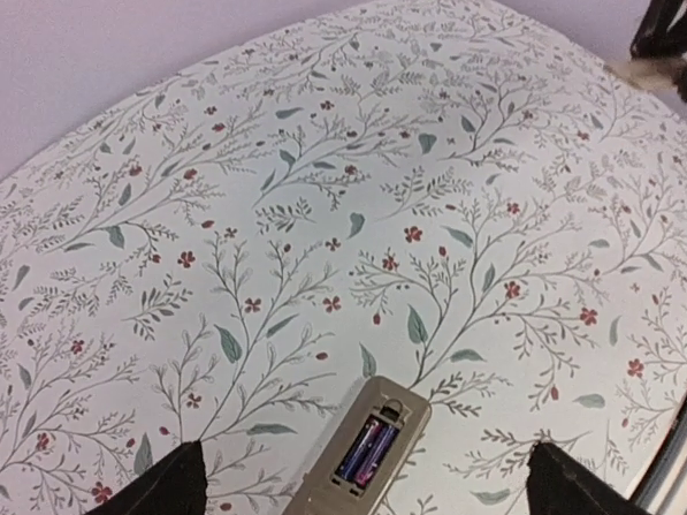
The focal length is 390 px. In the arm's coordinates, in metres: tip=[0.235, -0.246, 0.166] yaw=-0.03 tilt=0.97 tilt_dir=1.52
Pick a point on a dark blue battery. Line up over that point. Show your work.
Dark blue battery: pixel (384, 440)
Spot straight below the gripper: (358, 473)
Gap right in the picture: about 0.016 m
Gap up in the picture: about 0.022 m
Picture right, in the arm's axes = (cos(yaw), sin(yaw)) = (cos(-0.03), sin(-0.03)) = (1.000, -0.030)
Picture up, in the arm's axes = (-sin(yaw), cos(yaw)) = (0.030, 1.000)
Move = gap right * picture right + gap up * picture up = 0.016 * (1.000, -0.030) + 0.022 * (0.030, 1.000) = (0.017, 0.022) m
New position = tip + move = (0.235, -0.246) + (0.017, 0.022) = (0.252, -0.224) m
Distance to move = sqrt(0.017^2 + 0.022^2) = 0.028 m
Lined up to begin with (within 0.02 m)? 0.028 >= 0.02, so no
